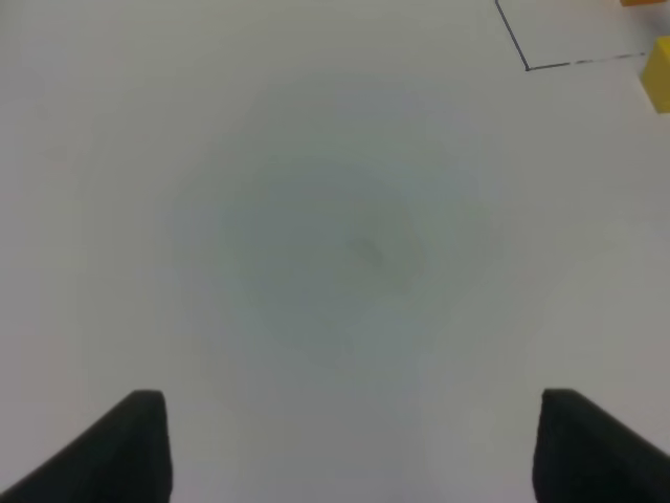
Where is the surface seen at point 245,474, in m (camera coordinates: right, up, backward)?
(-0.048, -0.123, -0.348)

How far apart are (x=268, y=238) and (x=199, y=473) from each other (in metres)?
0.159

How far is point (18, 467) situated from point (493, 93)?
0.415m

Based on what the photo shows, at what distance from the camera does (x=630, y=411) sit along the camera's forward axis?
1.172 ft

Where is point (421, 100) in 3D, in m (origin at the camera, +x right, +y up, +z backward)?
(0.069, 0.117, -0.505)

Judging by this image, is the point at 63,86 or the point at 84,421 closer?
the point at 84,421

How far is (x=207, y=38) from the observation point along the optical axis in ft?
1.852

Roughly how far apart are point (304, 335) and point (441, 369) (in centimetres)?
8.5

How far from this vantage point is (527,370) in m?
0.374

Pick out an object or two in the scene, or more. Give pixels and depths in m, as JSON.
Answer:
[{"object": "yellow cube", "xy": [660, 73], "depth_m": 0.489}]

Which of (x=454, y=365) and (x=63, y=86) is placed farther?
(x=63, y=86)

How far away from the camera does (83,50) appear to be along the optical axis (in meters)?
0.564

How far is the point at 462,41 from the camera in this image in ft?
1.778

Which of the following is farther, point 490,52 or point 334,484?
point 490,52

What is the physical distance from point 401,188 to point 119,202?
0.203 metres

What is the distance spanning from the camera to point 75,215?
1.503ft

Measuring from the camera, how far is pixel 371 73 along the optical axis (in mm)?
526

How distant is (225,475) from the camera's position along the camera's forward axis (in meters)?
0.348
